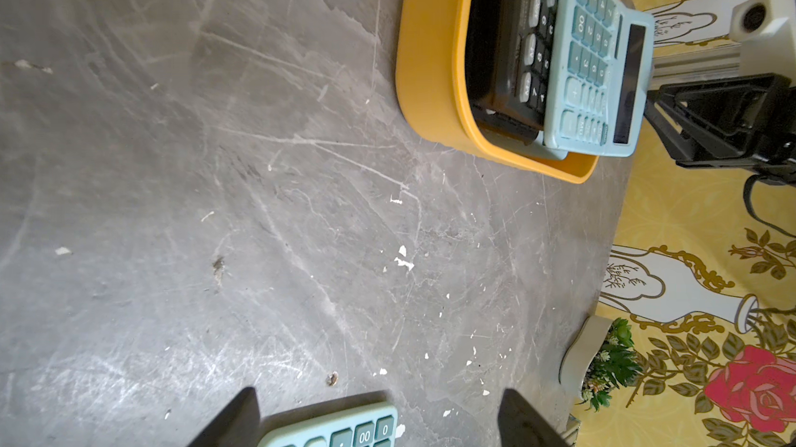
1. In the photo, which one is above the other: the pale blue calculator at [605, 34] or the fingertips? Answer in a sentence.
In the photo, the pale blue calculator at [605, 34] is above the fingertips.
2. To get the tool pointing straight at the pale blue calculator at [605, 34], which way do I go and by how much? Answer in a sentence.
Before approaching the pale blue calculator at [605, 34], the arm must first move 185 mm right and 101 mm up.
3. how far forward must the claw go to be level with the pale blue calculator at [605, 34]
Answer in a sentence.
Only counting the approach direction, the pale blue calculator at [605, 34] is forward of the fingertip plane by 231 mm.
